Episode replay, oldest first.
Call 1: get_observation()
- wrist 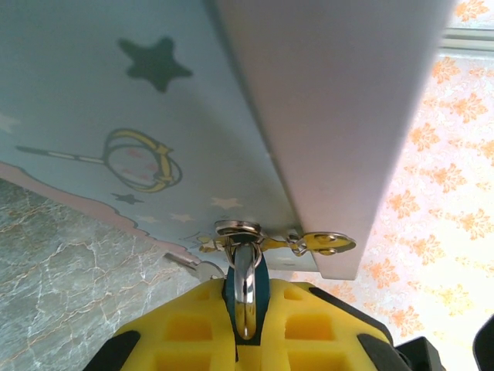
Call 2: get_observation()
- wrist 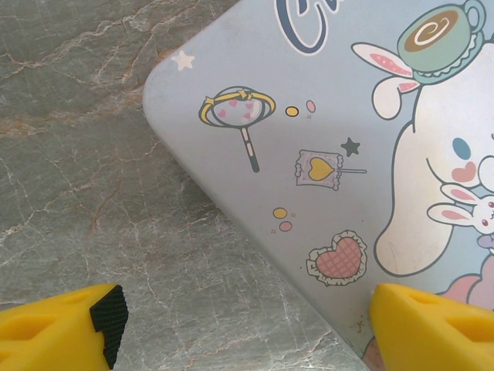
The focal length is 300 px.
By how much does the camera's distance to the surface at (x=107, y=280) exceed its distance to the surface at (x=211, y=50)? 5.1 centimetres.
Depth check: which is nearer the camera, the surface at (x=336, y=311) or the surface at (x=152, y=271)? The surface at (x=336, y=311).
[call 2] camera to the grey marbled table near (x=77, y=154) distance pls 15.2 centimetres.
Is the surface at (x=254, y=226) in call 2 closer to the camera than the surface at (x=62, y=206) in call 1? Yes.
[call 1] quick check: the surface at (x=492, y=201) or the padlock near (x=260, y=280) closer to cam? The padlock near (x=260, y=280).
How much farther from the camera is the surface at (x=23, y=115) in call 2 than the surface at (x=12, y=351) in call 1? 2.9 centimetres.
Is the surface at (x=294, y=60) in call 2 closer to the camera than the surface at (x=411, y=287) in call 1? Yes.
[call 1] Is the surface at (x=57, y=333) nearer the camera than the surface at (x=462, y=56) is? Yes.
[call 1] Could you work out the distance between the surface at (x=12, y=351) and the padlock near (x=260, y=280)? 11.3 centimetres.
